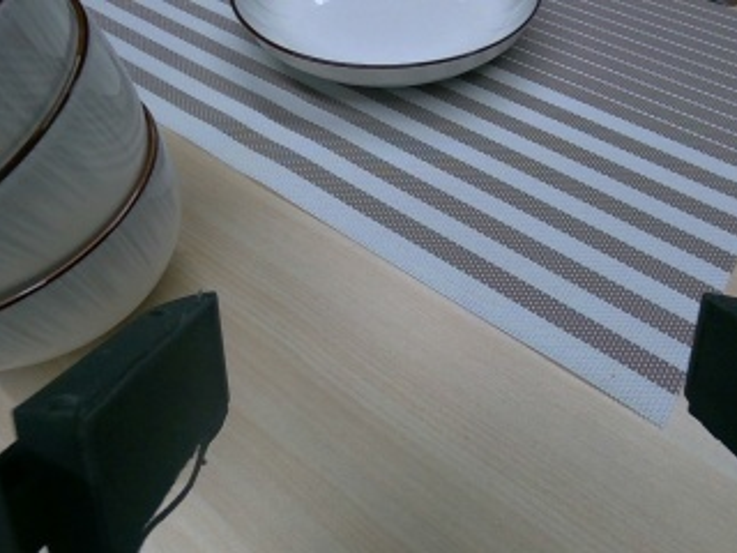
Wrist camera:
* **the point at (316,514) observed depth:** 6.6 in
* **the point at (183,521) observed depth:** 6.6 in
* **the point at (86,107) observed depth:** 5.5 in
